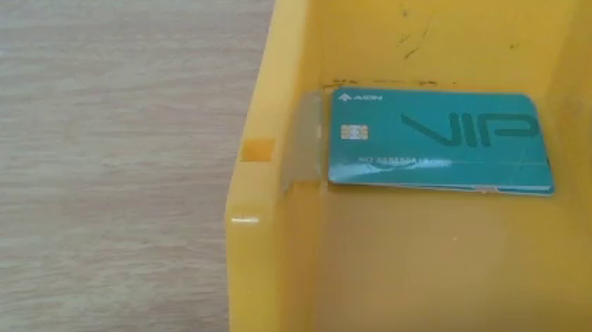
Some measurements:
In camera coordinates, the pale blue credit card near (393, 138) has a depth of 22.7 centimetres.
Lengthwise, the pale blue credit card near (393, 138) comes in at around 8.7 centimetres.
